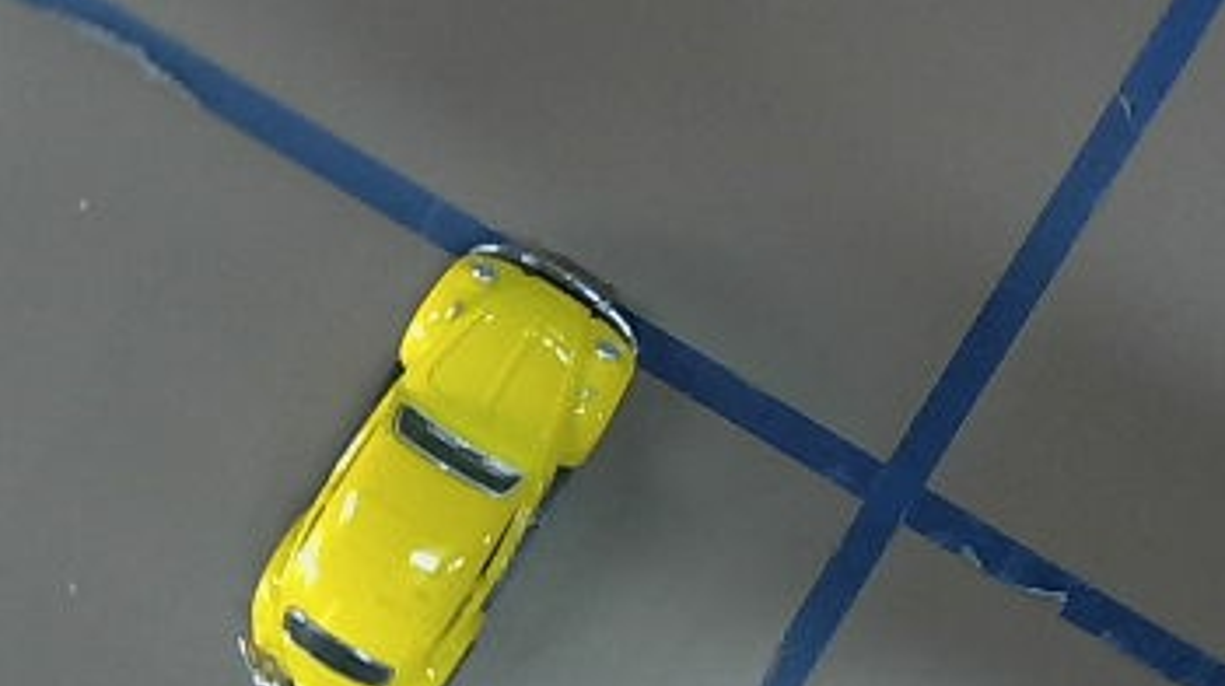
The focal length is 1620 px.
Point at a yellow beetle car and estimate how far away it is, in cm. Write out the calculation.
Location: (516, 358)
Opposite edges: (355, 441), (524, 541)
Size in the image = √((524 - 355)² + (541 - 441)²) = 196 px
True size ≈ 3.9 cm
Distance = focal length · true size / size in the image = 1620 · 3.9 / 196 = 32.2 cm
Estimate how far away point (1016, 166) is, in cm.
33.5
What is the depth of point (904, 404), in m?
0.34
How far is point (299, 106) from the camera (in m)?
0.33
